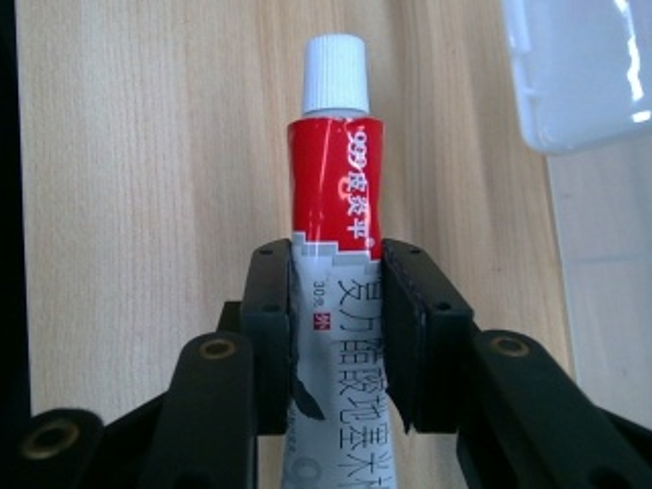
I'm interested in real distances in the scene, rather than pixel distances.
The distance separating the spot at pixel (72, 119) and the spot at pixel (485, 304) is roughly 6in.
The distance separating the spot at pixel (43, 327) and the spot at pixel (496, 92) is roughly 7in.
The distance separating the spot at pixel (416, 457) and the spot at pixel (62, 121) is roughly 6in.
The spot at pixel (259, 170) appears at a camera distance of 6in.
